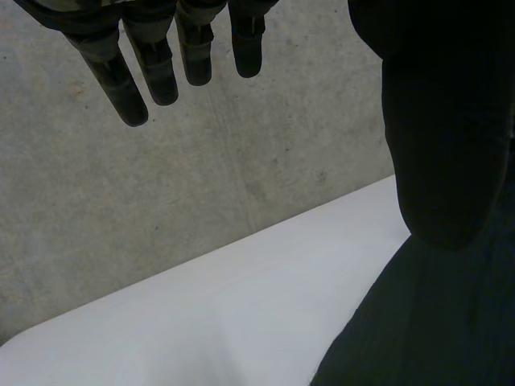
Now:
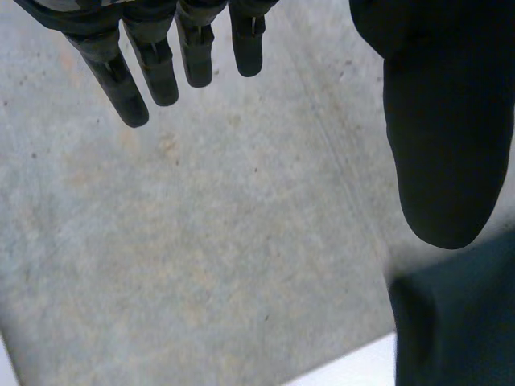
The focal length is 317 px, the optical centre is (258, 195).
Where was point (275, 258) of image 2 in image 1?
[165, 187]
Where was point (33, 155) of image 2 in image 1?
out of view
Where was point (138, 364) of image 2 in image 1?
[55, 259]
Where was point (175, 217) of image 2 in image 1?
[84, 151]
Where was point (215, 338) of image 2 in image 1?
[117, 241]
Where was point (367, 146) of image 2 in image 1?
[240, 111]
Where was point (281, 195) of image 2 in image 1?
[172, 141]
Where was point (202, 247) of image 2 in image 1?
[107, 176]
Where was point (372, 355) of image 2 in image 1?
[225, 252]
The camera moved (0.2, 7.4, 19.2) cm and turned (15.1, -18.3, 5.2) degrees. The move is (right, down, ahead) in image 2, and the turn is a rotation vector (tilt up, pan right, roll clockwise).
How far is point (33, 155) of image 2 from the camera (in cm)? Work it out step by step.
Same point in image 1: out of view, so can't triangulate
Depth by eye: about 48.0 cm
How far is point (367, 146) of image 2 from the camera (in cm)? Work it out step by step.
Same point in image 1: (240, 111)
Lens distortion: small
Corrected for the turn = (240, 111) rotated by (-15.1, 18.3, -5.2) degrees = (339, 193)
Parallax in y = 193 - 146 = 47 px
Pixels from centre = 193 - 195 = -2 px
Depth = (focal length * move down - pixels from centre * move ahead) / parallax = (317 * 7.4 - (-2) * 19.2) / 47 = (2345.8 - (-38.4)) / 47 = 2384.2 / 47 = 50.7 cm
